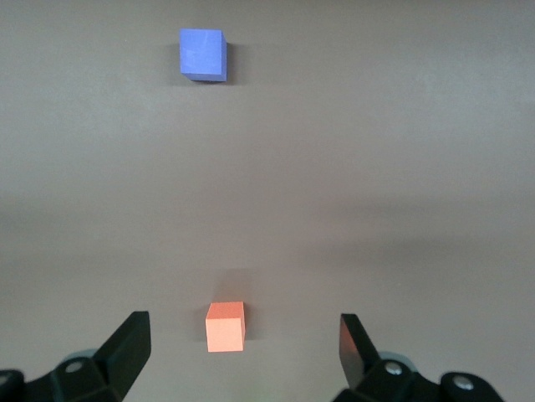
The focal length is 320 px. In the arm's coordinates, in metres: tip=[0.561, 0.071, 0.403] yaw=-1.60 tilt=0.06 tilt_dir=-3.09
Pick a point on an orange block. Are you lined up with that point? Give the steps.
Orange block: pixel (226, 317)
Spot straight below the gripper: (259, 197)
Error right in the picture ~ -0.058 m
Error up in the picture ~ -0.199 m
Picture right, in the arm's axes = (cos(yaw), sin(yaw)) = (cos(-1.60), sin(-1.60)) = (-0.029, -1.000)
Picture up, in the arm's axes = (-sin(yaw), cos(yaw)) = (1.000, -0.029)
Move = error right * picture right + error up * picture up = -0.058 * (-0.029, -1.000) + (-0.199) * (1.000, -0.029) = (-0.197, 0.064) m
New position = tip + move = (0.561, 0.071) + (-0.197, 0.064) = (0.364, 0.135) m
Length of the move = sqrt((-0.197)**2 + 0.064**2) = 0.207 m
Lined up (within 0.02 m)? 0.207 >= 0.02, so no
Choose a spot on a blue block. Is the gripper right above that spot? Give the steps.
Blue block: pixel (203, 46)
Spot straight below the gripper: (259, 197)
Error right in the picture ~ -0.076 m
Error up in the picture ~ 0.226 m
Picture right, in the arm's axes = (cos(yaw), sin(yaw)) = (cos(-1.60), sin(-1.60)) = (-0.029, -1.000)
Picture up, in the arm's axes = (-sin(yaw), cos(yaw)) = (1.000, -0.029)
Move = error right * picture right + error up * picture up = -0.076 * (-0.029, -1.000) + 0.226 * (1.000, -0.029) = (0.228, 0.069) m
New position = tip + move = (0.561, 0.071) + (0.228, 0.069) = (0.789, 0.140) m
Length of the move = sqrt(0.228**2 + 0.069**2) = 0.238 m
Lined up (within 0.02 m)? 0.238 >= 0.02, so no
